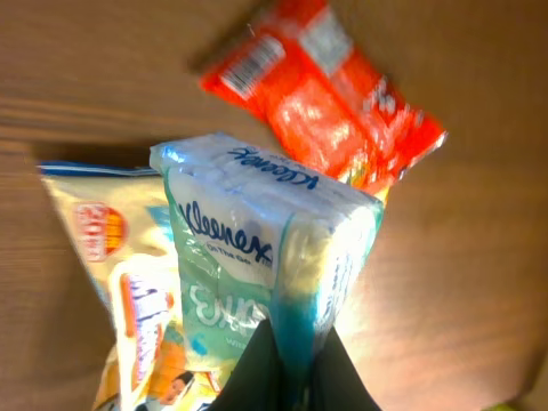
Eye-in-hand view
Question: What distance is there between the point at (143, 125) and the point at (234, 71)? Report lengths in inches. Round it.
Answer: 3

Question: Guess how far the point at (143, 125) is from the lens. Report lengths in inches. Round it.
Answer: 11

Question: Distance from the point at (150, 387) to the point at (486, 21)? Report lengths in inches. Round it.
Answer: 17

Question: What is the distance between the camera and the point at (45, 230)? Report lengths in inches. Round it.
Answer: 11

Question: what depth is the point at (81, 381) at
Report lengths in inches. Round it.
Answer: 12

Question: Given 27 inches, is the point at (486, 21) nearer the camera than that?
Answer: yes

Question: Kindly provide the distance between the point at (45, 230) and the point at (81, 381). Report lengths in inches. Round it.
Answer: 5

